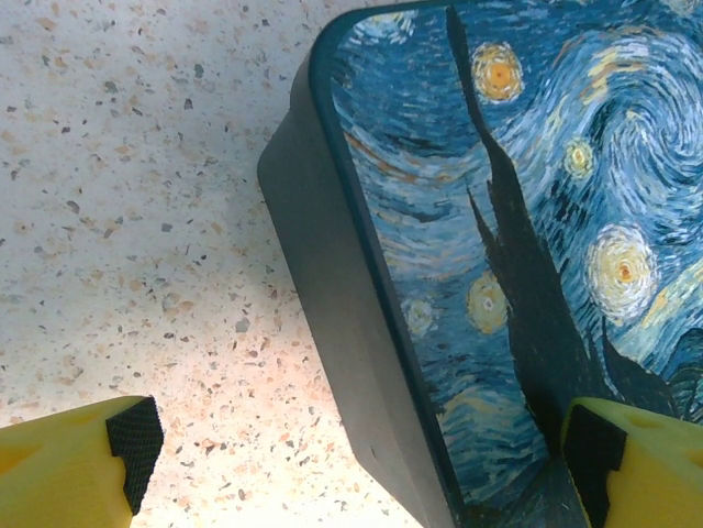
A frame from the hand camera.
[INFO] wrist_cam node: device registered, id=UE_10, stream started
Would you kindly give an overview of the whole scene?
A dark box with a painterly picture on its top sits at an angle on a light surface. Two yellow and black gripper fingers reach in from the bottom corners, and the one on the right overlaps the box. Bright light falls on the lower part of the surface.
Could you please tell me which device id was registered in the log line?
The registered device id is UE_10.
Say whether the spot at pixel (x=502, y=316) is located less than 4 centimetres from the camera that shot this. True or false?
false
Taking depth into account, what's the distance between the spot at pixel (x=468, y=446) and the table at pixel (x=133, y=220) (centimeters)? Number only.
11.2
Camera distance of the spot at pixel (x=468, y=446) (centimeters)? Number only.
8.5
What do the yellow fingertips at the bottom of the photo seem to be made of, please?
Yellow plastic with black textured pads
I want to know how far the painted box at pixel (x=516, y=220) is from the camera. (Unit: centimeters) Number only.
9.2
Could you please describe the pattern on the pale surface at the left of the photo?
It is covered in scattered small speckles in shades of tan, brown and grey.
